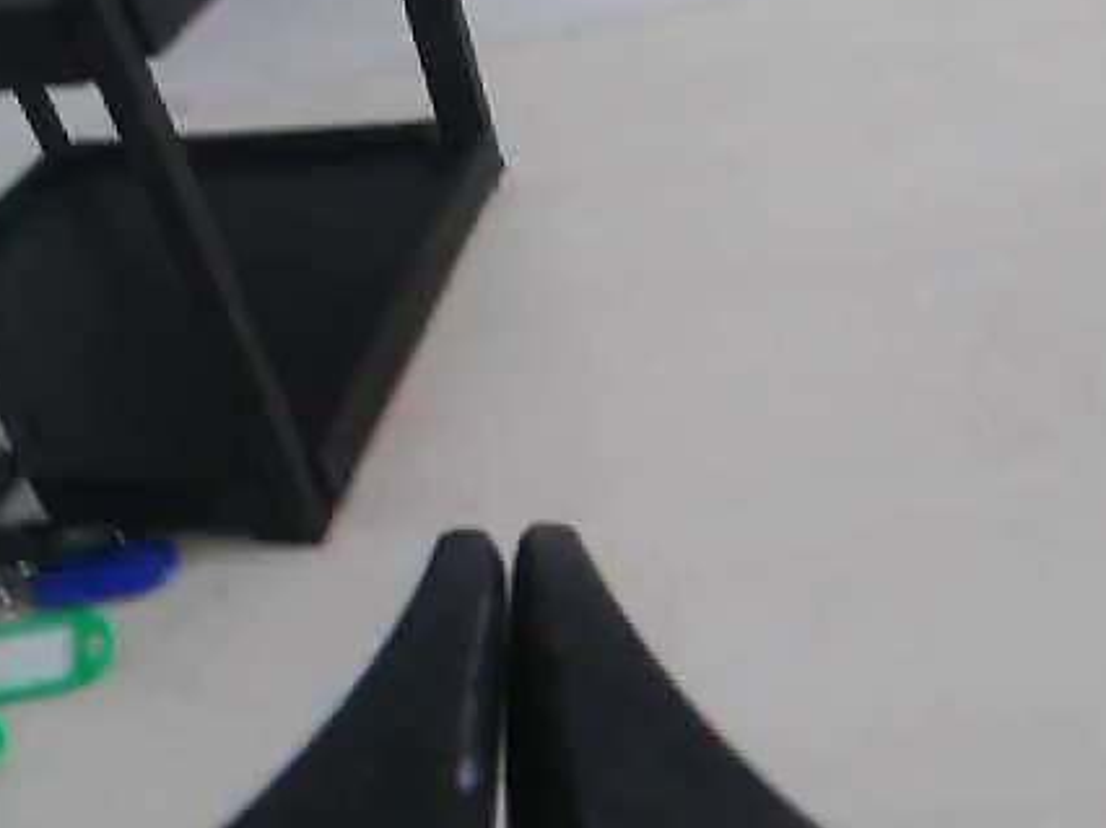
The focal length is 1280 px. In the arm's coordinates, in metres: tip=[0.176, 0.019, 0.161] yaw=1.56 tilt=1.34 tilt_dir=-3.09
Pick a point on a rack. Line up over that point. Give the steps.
Rack: at (211, 307)
Spot straight below the gripper: below the picture
Error right in the picture ≈ -0.111 m
Error up in the picture ≈ 0.218 m
Picture right, in the arm's axes = (cos(yaw), sin(yaw)) = (cos(1.56), sin(1.56)) = (0.011, 1.000)
Picture up, in the arm's axes = (-sin(yaw), cos(yaw)) = (-1.000, 0.011)
Move = error right · picture right + error up · picture up = -0.111 · (0.011, 1.000) + 0.218 · (-1.000, 0.011) = (-0.219, -0.109) m
Goal = tip + move = (0.176, 0.019) + (-0.219, -0.109) = (-0.043, -0.090) m
Length of the move = √((-0.219)² + (-0.109)²) = 0.245 m
Lined up already (within 0.02 m)? 0.245 ≥ 0.02, so no
